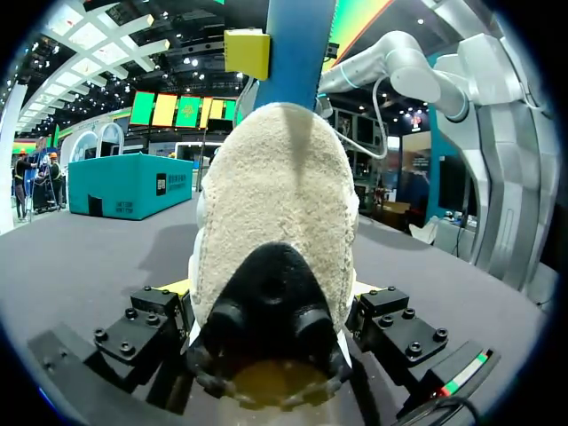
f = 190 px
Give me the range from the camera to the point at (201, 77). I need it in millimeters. 4389
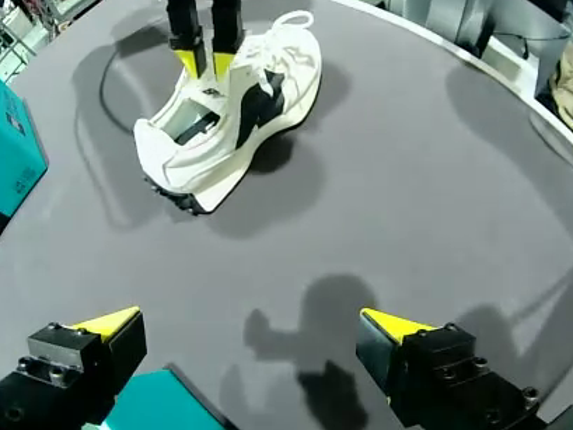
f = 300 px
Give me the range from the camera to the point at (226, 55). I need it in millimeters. 218
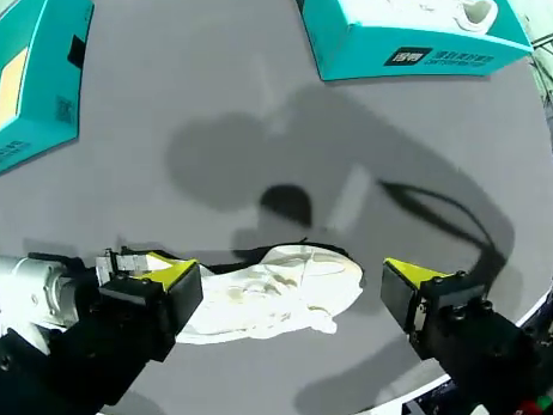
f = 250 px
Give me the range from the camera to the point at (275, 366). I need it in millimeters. 350
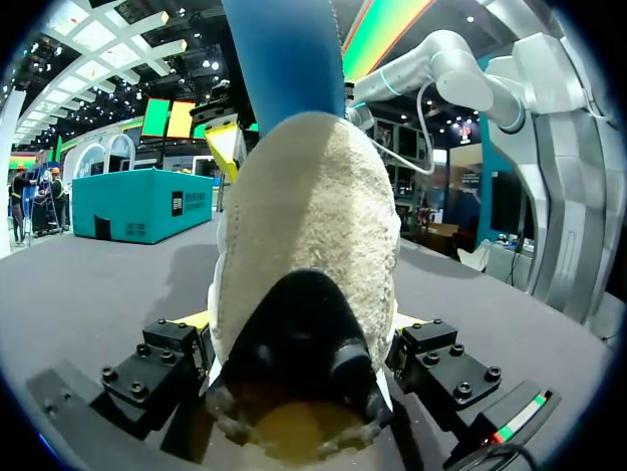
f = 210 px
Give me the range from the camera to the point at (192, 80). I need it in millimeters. 4033
